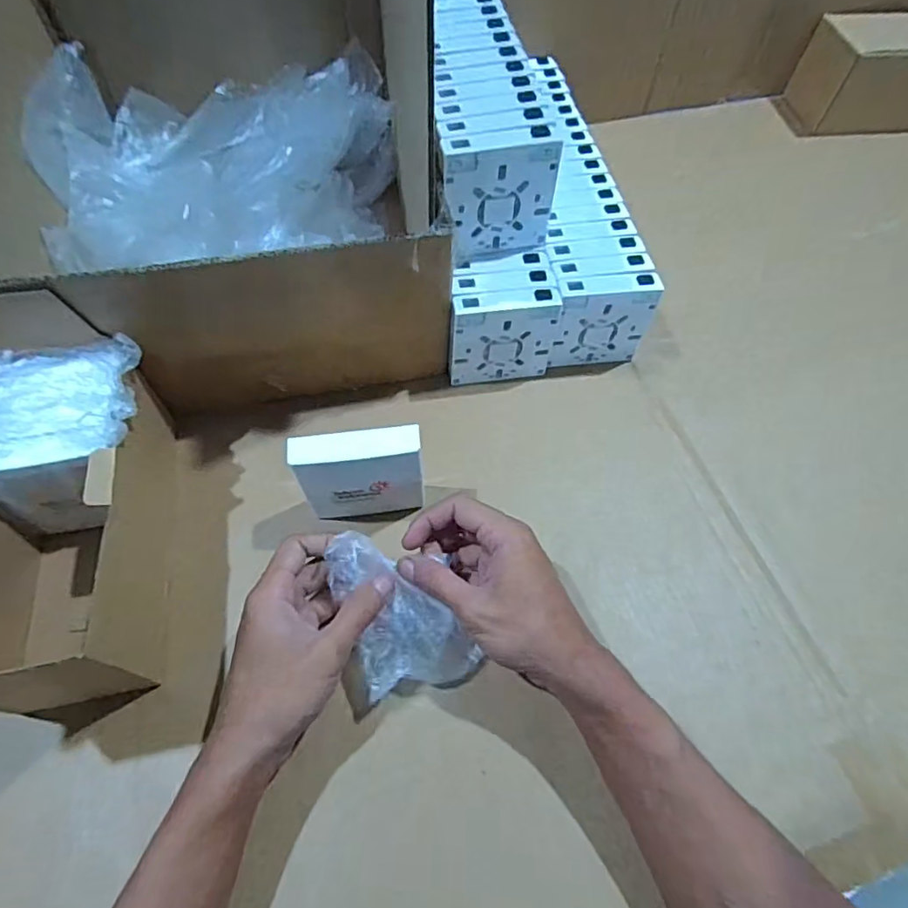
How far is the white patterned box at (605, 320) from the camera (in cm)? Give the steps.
Endpoints: (561, 293), (662, 293)
Real span ≈ 8.8 cm
Span in the image = 662 − 561 = 101 px
Focal length ≈ 560 px
Distance from the camera = focal length × real span ÷ span in the image = 560 × 8.8 ÷ 101 = 48.8 cm
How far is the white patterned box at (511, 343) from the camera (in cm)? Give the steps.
Endpoints: (450, 333), (555, 333)
Real span ≈ 8.8 cm
Span in the image = 555 − 450 = 105 px
Distance from the camera = focal length × real span ÷ span in the image = 560 × 8.8 ÷ 105 = 46.9 cm
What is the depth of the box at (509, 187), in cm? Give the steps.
Endpoints: (501, 129), (501, 256)
Real span ≈ 9.7 cm
Span in the image = 256 − 129 = 127 px
Distance from the camera = focal length × real span ÷ span in the image = 560 × 9.7 ÷ 127 = 42.8 cm
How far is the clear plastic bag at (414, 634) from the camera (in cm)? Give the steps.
Endpoints: (350, 530), (399, 691)
Real span ≈ 11.0 cm
Span in the image = √((399 − 350)² + (691 − 530)²) = 168 px
Distance from the camera = focal length × real span ÷ span in the image = 560 × 11.0 ÷ 168 = 36.7 cm
